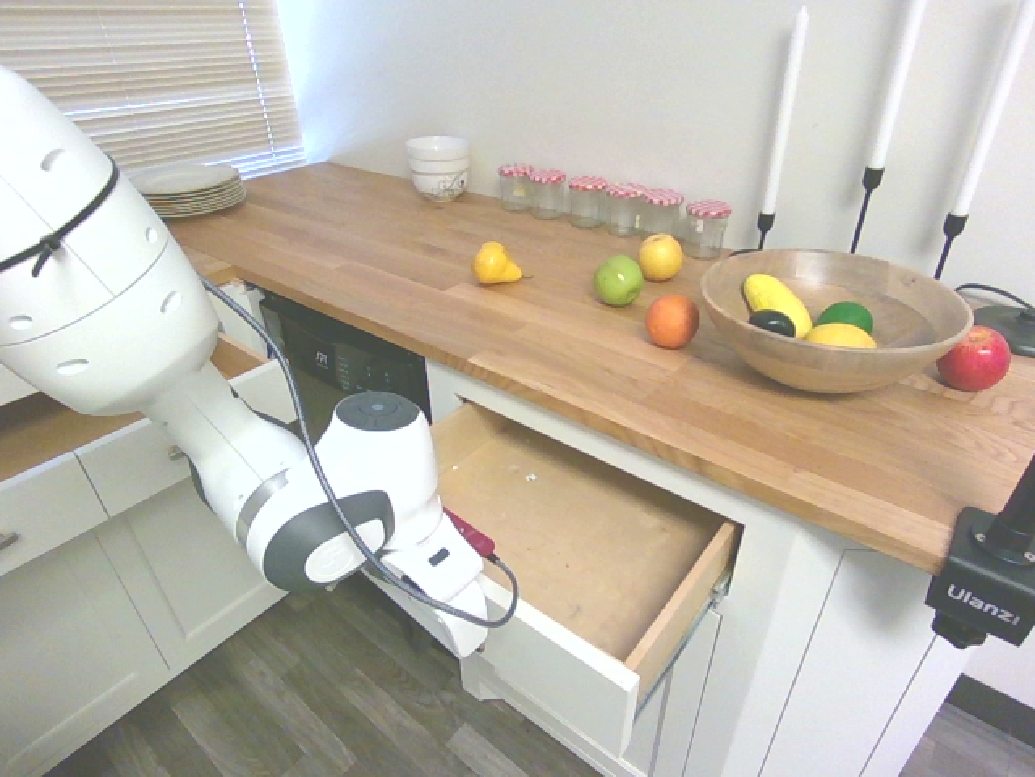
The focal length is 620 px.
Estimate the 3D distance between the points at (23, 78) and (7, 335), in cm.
11.7
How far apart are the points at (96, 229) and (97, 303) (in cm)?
3.5
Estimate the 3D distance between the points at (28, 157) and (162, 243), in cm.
6.8
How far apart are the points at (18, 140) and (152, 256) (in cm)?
7.1
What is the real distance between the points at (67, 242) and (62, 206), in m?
0.016
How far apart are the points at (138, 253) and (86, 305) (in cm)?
3.5
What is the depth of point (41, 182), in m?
0.273
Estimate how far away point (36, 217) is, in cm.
27.3
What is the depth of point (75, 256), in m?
0.287
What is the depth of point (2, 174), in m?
0.263
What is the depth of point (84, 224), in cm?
28.8
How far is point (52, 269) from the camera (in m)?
0.283
